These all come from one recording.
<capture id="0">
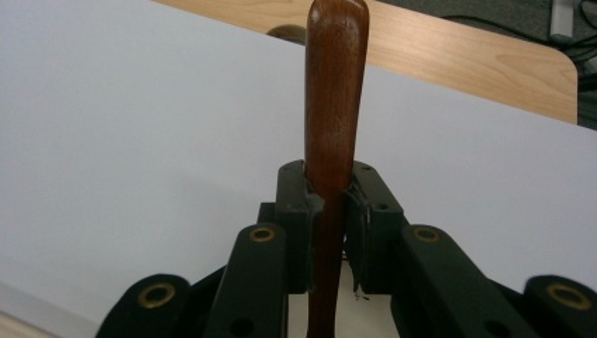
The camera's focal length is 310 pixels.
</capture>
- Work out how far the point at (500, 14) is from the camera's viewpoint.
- 98.7 centimetres from the camera.
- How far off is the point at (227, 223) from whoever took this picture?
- 19.1 centimetres from the camera.
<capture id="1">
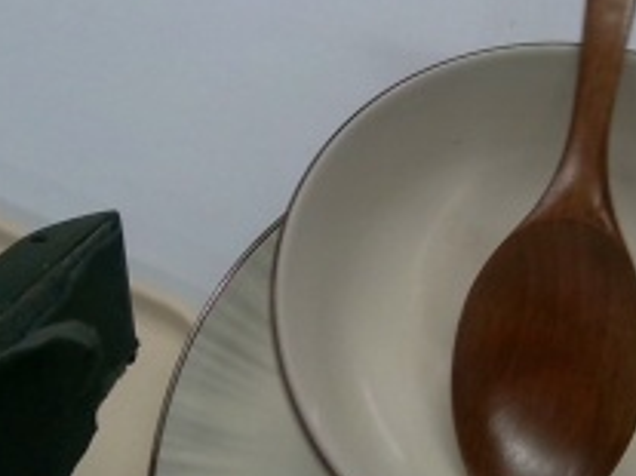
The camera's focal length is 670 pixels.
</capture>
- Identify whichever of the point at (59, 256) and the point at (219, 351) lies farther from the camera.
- That's the point at (219, 351).
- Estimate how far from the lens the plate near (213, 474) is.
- It's about 16.6 centimetres away.
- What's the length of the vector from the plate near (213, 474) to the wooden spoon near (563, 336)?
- They're about 8.9 centimetres apart.
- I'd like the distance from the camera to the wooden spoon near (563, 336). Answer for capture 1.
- Approximately 14.7 centimetres.
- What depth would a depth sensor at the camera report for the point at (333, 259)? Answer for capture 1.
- I'd estimate 14.4 centimetres.
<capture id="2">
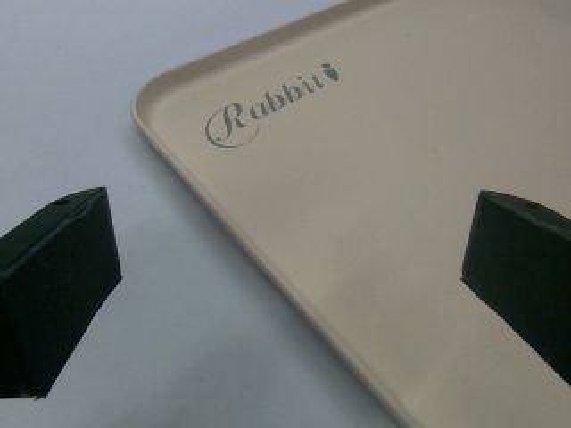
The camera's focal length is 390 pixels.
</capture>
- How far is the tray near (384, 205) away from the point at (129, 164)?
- Just about 13.0 centimetres.
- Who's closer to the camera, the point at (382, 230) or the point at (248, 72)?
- The point at (382, 230) is nearer.
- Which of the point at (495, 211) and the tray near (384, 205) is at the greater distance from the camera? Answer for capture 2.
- Farther: the tray near (384, 205)
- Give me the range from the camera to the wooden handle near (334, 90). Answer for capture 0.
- I'd estimate 7.8 centimetres.
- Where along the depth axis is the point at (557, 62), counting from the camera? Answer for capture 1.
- Estimated at 14.5 centimetres.
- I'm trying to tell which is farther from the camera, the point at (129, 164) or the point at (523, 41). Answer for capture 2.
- The point at (523, 41) is farther.
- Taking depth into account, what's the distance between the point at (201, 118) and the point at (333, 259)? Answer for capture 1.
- The distance is about 12.4 centimetres.
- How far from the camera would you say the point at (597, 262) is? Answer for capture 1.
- Around 14.3 centimetres.
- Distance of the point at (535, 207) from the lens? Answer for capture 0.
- The depth is 19.3 centimetres.
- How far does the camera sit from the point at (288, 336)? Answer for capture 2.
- Estimated at 14.8 centimetres.
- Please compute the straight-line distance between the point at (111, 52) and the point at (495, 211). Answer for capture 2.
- They're about 25.9 centimetres apart.
